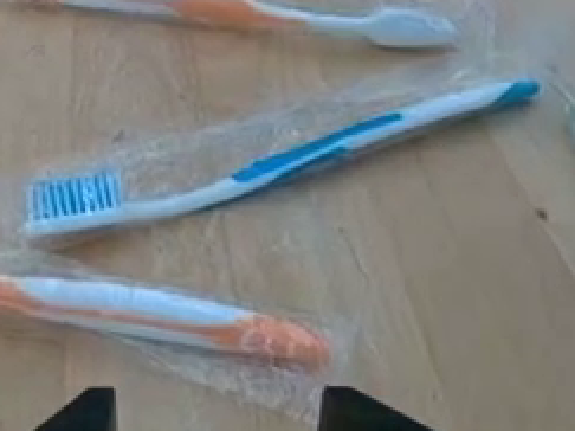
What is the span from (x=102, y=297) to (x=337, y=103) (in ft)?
0.405

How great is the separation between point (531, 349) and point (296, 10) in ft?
0.597

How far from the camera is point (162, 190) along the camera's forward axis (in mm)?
238

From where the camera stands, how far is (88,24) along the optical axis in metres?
0.313

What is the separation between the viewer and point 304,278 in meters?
0.215

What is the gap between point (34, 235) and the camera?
21.8 cm

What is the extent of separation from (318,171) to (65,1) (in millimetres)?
152

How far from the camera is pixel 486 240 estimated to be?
0.233 m

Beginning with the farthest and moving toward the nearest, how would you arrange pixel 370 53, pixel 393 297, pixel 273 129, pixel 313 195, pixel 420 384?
1. pixel 370 53
2. pixel 273 129
3. pixel 313 195
4. pixel 393 297
5. pixel 420 384

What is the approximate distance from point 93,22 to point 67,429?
0.260 metres

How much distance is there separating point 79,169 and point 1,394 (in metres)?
0.090

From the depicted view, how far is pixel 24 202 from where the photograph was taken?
0.230 metres

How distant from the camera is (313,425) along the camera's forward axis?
180mm

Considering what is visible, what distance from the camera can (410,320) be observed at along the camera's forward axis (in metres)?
0.207

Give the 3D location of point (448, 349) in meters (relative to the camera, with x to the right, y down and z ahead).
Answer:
(0.040, 0.034, 0.201)

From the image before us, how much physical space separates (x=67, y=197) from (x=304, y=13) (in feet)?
0.473

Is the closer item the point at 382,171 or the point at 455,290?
the point at 455,290

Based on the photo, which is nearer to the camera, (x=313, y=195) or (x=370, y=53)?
(x=313, y=195)

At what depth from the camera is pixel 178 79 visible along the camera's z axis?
0.286 m

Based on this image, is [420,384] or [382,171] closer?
[420,384]

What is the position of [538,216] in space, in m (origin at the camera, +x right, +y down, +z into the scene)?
(0.072, 0.001, 0.243)

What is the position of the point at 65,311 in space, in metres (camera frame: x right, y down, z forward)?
(-0.058, 0.025, 0.191)

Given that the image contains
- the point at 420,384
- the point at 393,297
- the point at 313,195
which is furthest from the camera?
the point at 313,195
